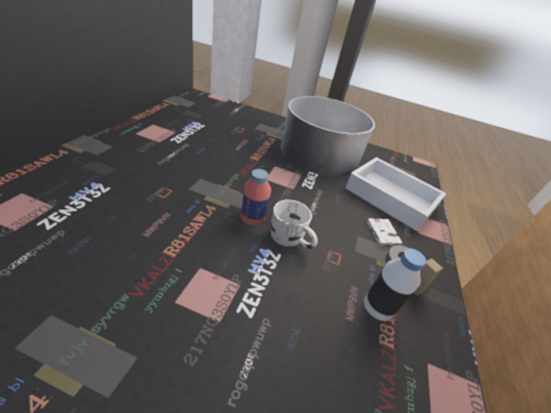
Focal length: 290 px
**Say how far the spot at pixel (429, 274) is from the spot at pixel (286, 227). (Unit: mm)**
approx. 252mm

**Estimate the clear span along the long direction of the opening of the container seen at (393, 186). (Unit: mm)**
approx. 179mm

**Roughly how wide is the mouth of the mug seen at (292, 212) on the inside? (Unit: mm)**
approx. 68mm

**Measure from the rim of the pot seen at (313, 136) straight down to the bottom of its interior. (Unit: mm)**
approx. 123mm

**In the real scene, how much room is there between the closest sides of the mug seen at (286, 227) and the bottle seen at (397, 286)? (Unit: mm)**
approx. 114mm

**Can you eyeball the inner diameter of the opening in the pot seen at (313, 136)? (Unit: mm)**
approx. 230mm

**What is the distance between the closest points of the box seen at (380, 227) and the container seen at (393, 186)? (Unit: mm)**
approx. 35mm

